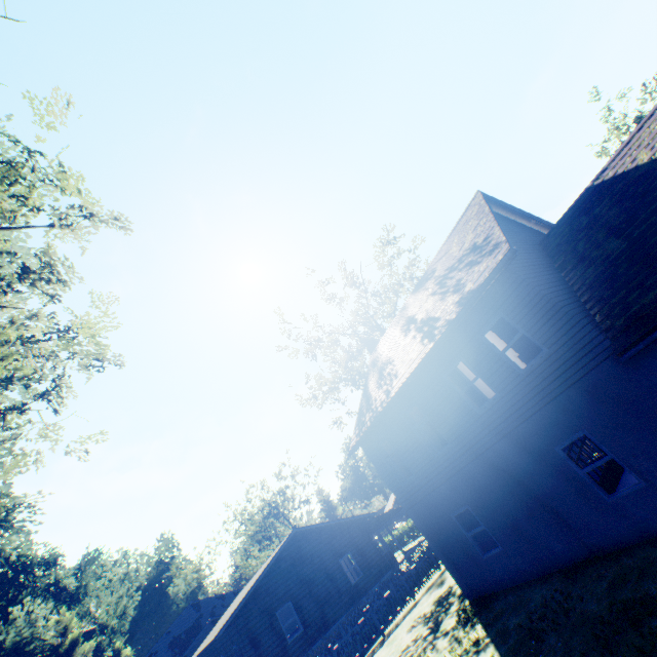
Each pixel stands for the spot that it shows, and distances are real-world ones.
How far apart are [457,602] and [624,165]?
16.6m

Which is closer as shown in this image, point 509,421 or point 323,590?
point 509,421

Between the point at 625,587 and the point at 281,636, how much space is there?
18874 mm

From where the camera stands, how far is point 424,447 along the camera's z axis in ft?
41.3

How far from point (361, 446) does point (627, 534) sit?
930 centimetres

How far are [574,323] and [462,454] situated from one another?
565 cm

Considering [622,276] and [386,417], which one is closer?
[622,276]

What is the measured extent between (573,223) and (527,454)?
8.03 m

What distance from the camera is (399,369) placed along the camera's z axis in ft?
44.9

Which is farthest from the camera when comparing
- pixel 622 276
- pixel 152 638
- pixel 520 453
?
pixel 152 638

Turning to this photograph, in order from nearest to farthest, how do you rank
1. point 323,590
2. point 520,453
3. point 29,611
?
point 520,453 → point 323,590 → point 29,611

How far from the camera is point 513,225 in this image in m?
14.1

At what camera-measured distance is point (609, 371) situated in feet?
26.0

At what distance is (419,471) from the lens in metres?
13.0

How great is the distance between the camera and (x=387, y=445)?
14.6 meters

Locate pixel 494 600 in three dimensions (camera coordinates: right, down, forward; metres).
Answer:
(5.48, 8.98, 10.86)

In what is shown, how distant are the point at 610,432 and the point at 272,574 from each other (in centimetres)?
2066

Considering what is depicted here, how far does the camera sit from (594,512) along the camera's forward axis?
866 centimetres

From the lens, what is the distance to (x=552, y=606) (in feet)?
27.2

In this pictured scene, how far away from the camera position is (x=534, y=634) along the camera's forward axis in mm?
7805

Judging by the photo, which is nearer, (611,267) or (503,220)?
(611,267)

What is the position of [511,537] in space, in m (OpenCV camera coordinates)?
(5.87, 6.69, 10.52)

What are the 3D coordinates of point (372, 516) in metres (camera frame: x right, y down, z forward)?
(3.38, 14.60, 25.45)
